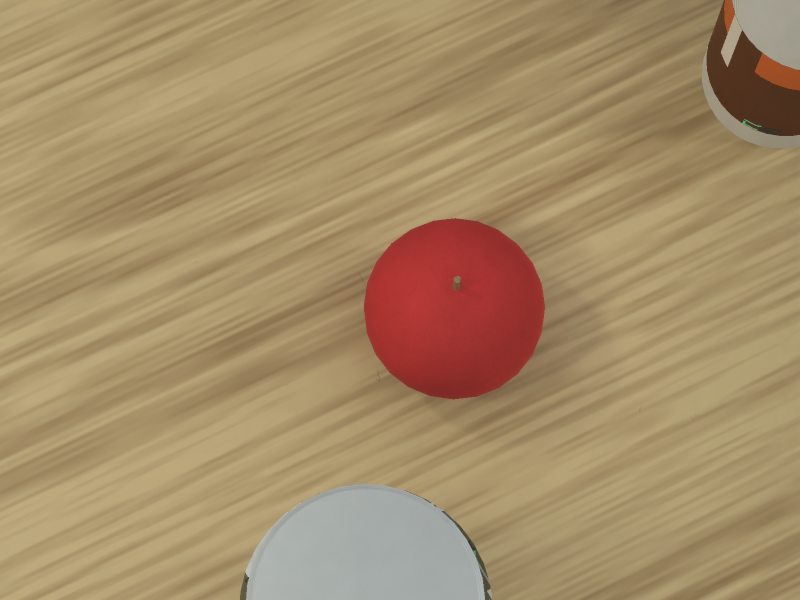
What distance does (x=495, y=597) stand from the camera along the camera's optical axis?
0.886 meters

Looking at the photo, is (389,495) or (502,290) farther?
(502,290)

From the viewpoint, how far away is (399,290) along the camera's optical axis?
2.816 feet

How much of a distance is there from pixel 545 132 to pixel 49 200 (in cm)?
19.2

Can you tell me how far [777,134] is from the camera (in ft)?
3.004

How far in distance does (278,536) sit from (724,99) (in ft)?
0.910

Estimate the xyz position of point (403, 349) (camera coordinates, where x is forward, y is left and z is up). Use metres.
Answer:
(0.860, -0.001, -0.018)

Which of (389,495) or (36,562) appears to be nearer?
(389,495)

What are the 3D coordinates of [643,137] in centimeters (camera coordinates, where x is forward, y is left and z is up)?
(93.2, -9.4, 6.3)

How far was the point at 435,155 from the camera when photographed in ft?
3.051

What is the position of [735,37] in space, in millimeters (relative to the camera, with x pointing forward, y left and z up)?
(864, -120, 94)

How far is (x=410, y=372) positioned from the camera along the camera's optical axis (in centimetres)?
86.5

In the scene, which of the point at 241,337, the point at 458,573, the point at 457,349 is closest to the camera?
the point at 458,573

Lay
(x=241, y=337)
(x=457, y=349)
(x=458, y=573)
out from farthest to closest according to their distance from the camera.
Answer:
(x=241, y=337)
(x=457, y=349)
(x=458, y=573)

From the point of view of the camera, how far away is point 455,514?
0.894 meters

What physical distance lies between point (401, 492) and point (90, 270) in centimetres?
21.9

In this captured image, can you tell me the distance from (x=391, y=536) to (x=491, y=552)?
15.4cm

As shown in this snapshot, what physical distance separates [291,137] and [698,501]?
0.208 meters

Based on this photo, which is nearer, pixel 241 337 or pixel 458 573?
pixel 458 573

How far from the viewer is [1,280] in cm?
91.6

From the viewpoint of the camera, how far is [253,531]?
0.892 metres

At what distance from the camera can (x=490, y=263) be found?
85.9 centimetres

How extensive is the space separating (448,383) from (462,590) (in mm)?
139
